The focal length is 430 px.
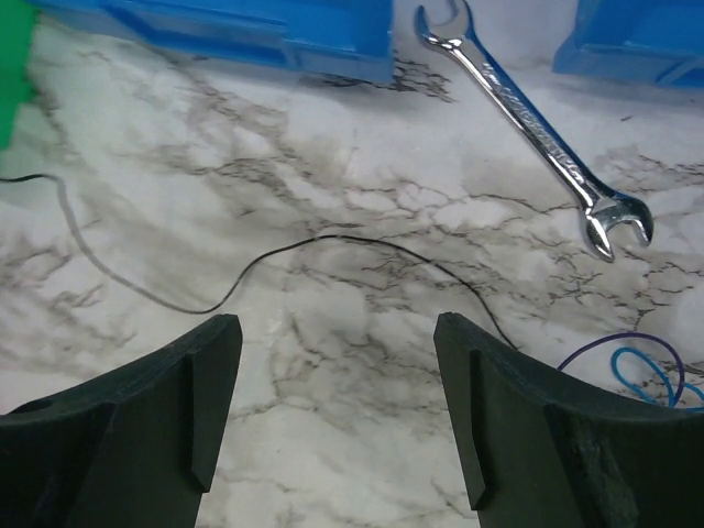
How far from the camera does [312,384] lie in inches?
8.87

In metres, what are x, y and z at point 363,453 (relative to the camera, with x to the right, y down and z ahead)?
(0.005, 0.098, 0.226)

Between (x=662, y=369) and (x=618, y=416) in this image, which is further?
(x=662, y=369)

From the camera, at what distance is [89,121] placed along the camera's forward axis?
22.5 centimetres

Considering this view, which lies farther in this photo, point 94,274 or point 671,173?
point 94,274

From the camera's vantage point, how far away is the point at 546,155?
20.1 centimetres

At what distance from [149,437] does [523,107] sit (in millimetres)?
197

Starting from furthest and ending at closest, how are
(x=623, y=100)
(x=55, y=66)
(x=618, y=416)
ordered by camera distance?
1. (x=55, y=66)
2. (x=623, y=100)
3. (x=618, y=416)

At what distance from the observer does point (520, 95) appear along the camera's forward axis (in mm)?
198

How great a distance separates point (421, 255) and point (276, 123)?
0.097m

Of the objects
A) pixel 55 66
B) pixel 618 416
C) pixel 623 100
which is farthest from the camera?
pixel 55 66

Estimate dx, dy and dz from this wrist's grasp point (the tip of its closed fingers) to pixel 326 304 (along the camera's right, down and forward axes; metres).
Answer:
(-0.009, 0.000, 0.071)

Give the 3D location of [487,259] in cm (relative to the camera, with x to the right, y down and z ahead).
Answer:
(6.4, -0.4, 20.9)

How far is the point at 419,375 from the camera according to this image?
21.9cm

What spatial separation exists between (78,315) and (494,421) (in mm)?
233

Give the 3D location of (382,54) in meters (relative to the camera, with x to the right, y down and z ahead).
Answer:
(0.010, -0.075, 0.152)

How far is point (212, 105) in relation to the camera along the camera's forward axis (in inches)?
8.55

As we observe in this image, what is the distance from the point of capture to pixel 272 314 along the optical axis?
224 mm

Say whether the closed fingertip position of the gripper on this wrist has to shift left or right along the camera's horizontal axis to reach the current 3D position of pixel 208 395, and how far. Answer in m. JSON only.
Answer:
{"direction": "left", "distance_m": 0.034}

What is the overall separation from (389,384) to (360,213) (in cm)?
8.8

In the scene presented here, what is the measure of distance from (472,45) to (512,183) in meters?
0.066

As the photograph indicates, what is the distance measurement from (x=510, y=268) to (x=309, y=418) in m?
0.128

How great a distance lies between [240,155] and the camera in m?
0.218

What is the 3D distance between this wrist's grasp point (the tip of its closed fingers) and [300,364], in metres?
0.085

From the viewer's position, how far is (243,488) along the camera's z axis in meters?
0.236

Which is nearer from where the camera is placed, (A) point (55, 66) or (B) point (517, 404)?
(B) point (517, 404)

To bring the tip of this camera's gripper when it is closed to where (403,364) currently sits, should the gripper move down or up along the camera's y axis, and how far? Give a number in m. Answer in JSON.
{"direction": "down", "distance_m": 0.030}
